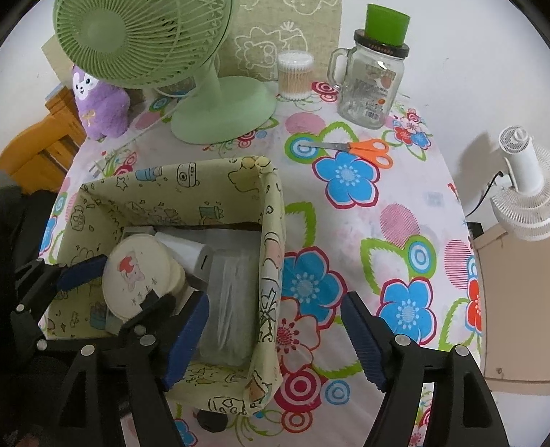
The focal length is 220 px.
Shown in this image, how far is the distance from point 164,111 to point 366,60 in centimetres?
35.2

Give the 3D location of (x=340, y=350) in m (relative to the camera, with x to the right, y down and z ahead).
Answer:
(0.062, 0.118, 0.178)

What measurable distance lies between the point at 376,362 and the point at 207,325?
0.433ft

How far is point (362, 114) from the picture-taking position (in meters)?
0.275

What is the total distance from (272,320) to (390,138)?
0.311 metres

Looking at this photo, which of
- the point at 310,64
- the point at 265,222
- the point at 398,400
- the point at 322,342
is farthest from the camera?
the point at 310,64

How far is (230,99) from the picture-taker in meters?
0.302

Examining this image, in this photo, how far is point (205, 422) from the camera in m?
0.145

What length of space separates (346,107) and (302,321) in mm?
290

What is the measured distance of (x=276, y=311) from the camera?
4.34 inches

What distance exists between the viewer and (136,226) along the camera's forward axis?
0.218 metres

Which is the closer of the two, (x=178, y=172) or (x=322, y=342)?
(x=178, y=172)

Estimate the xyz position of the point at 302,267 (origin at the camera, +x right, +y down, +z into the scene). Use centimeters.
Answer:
(2.7, 4.3, 21.5)

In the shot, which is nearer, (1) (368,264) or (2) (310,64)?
(1) (368,264)

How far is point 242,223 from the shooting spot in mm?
216

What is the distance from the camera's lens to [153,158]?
29.4 cm

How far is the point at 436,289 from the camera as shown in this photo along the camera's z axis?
19.4 centimetres

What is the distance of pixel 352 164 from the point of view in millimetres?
267

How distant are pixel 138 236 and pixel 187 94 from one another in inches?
11.60

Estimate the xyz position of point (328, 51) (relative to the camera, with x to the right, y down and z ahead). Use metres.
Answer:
(0.094, -0.311, 0.304)

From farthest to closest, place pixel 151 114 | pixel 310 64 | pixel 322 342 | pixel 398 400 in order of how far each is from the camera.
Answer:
pixel 151 114 > pixel 310 64 > pixel 322 342 > pixel 398 400

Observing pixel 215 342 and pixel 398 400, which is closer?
pixel 398 400

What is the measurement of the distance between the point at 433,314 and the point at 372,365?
0.600 ft
